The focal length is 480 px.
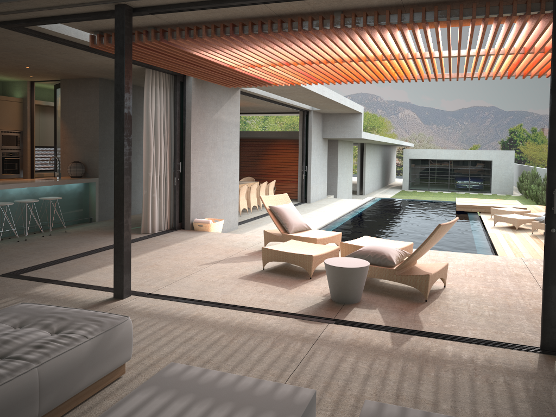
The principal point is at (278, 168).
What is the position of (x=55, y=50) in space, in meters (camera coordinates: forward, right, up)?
(7.08, -3.28, 1.74)

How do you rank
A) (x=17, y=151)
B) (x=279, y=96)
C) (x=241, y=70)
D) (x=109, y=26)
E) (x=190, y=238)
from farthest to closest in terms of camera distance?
(x=279, y=96) → (x=17, y=151) → (x=190, y=238) → (x=241, y=70) → (x=109, y=26)

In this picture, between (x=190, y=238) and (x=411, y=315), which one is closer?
(x=411, y=315)

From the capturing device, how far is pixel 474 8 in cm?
438

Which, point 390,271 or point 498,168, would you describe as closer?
point 390,271

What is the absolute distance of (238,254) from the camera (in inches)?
280

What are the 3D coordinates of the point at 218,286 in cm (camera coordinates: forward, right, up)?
(541, -67, -134)

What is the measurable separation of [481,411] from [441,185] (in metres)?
30.5

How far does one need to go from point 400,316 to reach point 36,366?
3.19 metres

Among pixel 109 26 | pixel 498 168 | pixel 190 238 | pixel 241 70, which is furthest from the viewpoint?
pixel 498 168

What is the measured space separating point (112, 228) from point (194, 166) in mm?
1925

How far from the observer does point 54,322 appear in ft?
10.1

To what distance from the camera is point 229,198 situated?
35.3ft

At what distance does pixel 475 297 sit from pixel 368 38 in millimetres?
3120

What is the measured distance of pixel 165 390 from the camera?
2540 millimetres

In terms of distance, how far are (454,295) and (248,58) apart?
3.89 meters

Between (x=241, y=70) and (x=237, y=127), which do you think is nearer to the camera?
(x=241, y=70)

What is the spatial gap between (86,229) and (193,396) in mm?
7154

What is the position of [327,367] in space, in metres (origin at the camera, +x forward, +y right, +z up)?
(3.39, 0.35, -1.41)

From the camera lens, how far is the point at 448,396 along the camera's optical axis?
3.02 m

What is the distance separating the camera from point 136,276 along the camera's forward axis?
19.0ft

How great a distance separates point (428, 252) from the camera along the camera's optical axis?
7457 millimetres

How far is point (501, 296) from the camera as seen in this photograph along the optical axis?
5.22 m
